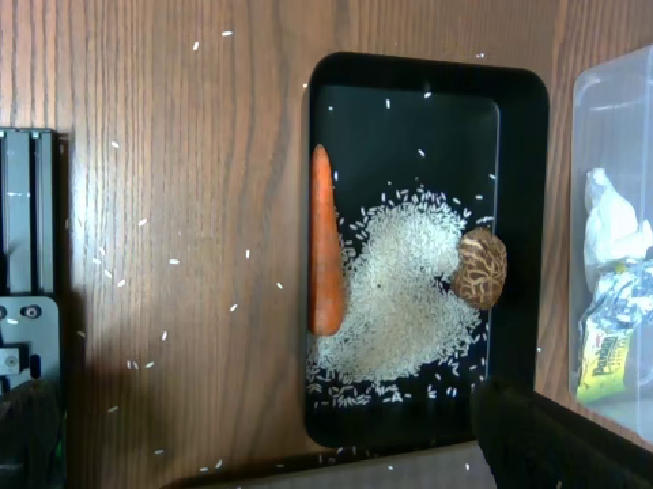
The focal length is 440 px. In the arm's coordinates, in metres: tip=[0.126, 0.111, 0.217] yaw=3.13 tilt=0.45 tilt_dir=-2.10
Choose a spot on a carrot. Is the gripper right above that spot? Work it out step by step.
Carrot: pixel (327, 277)
Going straight down, the gripper lands at: (191, 270)
Error right in the image: about 0.091 m
Error up in the image: about -0.004 m
Image right, in the arm's axes = (cos(yaw), sin(yaw)) = (cos(3.13), sin(3.13)) = (-1.000, 0.012)
Image up, in the arm's axes = (-sin(yaw), cos(yaw)) = (-0.012, -1.000)
Move = error right * image right + error up * image up = 0.091 * (-1.000, 0.012) + (-0.004) * (-0.012, -1.000) = (-0.091, 0.005) m
Target = tip + move = (0.126, 0.111) + (-0.091, 0.005) = (0.035, 0.116) m
Length of the move = sqrt((-0.091)^2 + 0.005^2) = 0.091 m
Lined up (within 0.02 m)? 0.091 >= 0.02, so no
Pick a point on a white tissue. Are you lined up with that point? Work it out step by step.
White tissue: pixel (618, 242)
Going straight down, the gripper lands at: (191, 270)
Error right in the image: about 0.346 m
Error up in the image: about 0.020 m
Image right, in the arm's axes = (cos(yaw), sin(yaw)) = (cos(3.13), sin(3.13)) = (-1.000, 0.012)
Image up, in the arm's axes = (-sin(yaw), cos(yaw)) = (-0.012, -1.000)
Move = error right * image right + error up * image up = 0.346 * (-1.000, 0.012) + 0.020 * (-0.012, -1.000) = (-0.346, -0.016) m
Target = tip + move = (0.126, 0.111) + (-0.346, -0.016) = (-0.220, 0.095) m
Length of the move = sqrt((-0.346)^2 + (-0.016)^2) = 0.346 m
Lined up (within 0.02 m)? 0.346 >= 0.02, so no
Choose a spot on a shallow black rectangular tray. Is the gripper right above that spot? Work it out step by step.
Shallow black rectangular tray: pixel (475, 124)
Going straight down, the gripper lands at: (191, 270)
Error right in the image: about 0.223 m
Error up in the image: about 0.114 m
Image right, in the arm's axes = (cos(yaw), sin(yaw)) = (cos(3.13), sin(3.13)) = (-1.000, 0.012)
Image up, in the arm's axes = (-sin(yaw), cos(yaw)) = (-0.012, -1.000)
Move = error right * image right + error up * image up = 0.223 * (-1.000, 0.012) + 0.114 * (-0.012, -1.000) = (-0.224, -0.111) m
Target = tip + move = (0.126, 0.111) + (-0.224, -0.111) = (-0.098, 0.000) m
Length of the move = sqrt((-0.224)^2 + (-0.111)^2) = 0.250 m
Lined up (within 0.02 m)? 0.250 >= 0.02, so no
